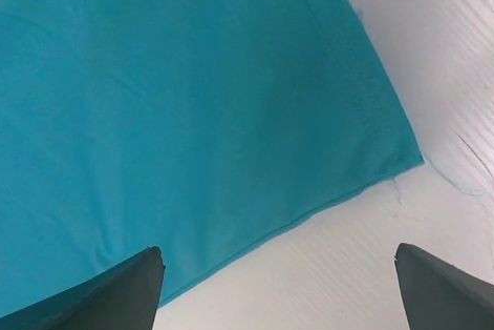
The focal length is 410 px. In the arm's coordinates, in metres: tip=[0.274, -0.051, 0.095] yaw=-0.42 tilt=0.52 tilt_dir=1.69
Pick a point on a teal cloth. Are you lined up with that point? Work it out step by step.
Teal cloth: pixel (181, 101)
Spot straight below the gripper: (325, 174)
Gap right in the picture ~ -0.084 m
Gap up in the picture ~ 0.035 m
Picture right, in the arm's axes = (cos(yaw), sin(yaw)) = (cos(-0.42), sin(-0.42)) = (0.913, -0.408)
Picture up, in the arm's axes = (-sin(yaw), cos(yaw)) = (0.408, 0.913)
Move = gap right * picture right + gap up * picture up = -0.084 * (0.913, -0.408) + 0.035 * (0.408, 0.913) = (-0.062, 0.066) m
Goal = tip + move = (0.274, -0.051) + (-0.062, 0.066) = (0.212, 0.015) m
Distance to move = sqrt((-0.062)**2 + 0.066**2) = 0.091 m
Lined up (within 0.02 m)? 0.091 >= 0.02, so no
